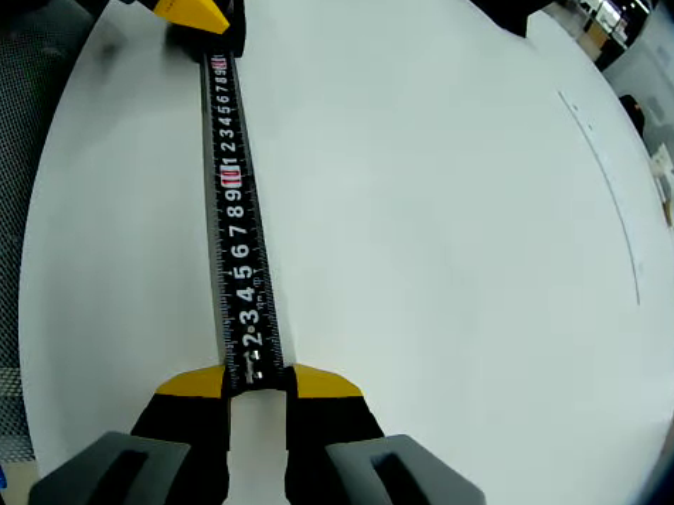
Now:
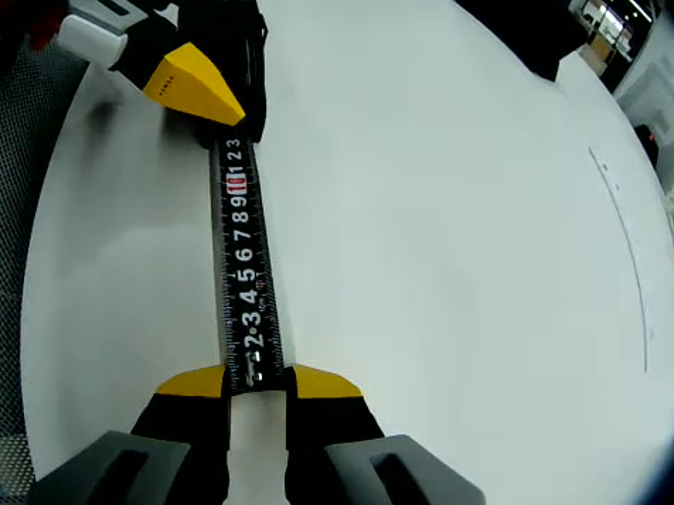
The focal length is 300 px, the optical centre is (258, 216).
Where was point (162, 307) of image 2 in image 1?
[154, 176]
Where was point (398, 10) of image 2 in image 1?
out of view
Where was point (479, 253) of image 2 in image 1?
[438, 146]
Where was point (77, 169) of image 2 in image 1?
[88, 90]
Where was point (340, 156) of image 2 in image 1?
[309, 70]
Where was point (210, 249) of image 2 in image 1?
[198, 132]
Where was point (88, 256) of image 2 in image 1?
[94, 148]
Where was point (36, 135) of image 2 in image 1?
[51, 72]
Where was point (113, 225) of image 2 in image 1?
[118, 123]
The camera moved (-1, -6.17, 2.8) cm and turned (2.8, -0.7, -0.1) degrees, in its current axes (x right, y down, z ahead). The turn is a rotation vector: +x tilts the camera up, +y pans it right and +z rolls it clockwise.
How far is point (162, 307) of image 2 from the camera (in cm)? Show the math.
In image 1: (154, 176)
Lens distortion: too large to triangulate
Depth by eye: about 14.2 cm
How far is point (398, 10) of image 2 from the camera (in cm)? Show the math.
In image 1: out of view, so can't triangulate
Depth by eye: about 27.5 cm
